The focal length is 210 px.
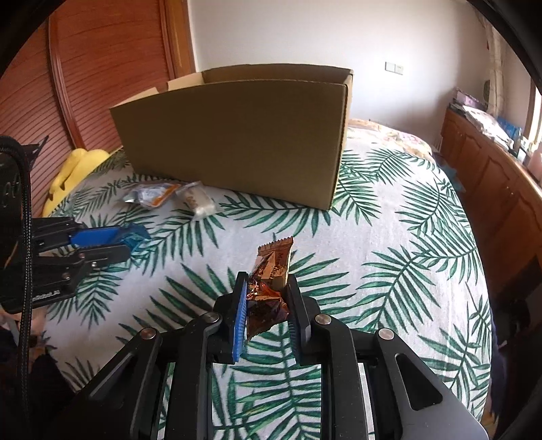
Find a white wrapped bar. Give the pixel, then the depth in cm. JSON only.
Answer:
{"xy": [198, 203], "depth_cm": 20.1}

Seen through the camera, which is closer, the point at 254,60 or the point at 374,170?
the point at 374,170

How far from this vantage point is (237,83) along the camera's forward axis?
0.443ft

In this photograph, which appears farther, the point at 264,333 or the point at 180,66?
the point at 180,66

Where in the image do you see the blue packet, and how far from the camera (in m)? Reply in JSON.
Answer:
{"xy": [137, 234], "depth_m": 0.165}

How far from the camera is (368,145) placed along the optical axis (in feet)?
0.991

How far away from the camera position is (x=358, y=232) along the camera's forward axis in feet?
0.597

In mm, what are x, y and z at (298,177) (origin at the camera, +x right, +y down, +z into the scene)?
(30, -42, 186)

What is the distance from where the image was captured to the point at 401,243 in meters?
0.168

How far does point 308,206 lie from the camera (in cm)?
20.9

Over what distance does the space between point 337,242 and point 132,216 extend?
230 mm

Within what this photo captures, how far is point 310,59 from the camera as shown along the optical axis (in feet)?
4.510

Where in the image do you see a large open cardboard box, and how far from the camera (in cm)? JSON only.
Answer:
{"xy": [237, 135], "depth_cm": 17.5}

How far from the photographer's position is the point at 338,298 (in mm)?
141

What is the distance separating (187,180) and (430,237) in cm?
29.4

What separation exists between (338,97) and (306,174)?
0.076 meters

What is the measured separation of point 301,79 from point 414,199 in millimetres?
267

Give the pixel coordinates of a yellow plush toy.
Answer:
(73,176)

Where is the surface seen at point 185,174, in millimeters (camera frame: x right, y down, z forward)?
(-101, -62, 244)

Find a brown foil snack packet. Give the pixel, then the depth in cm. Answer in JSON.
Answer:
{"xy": [271, 281], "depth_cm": 10.7}

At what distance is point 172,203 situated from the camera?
22.7 centimetres

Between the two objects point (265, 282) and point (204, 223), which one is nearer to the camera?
point (265, 282)
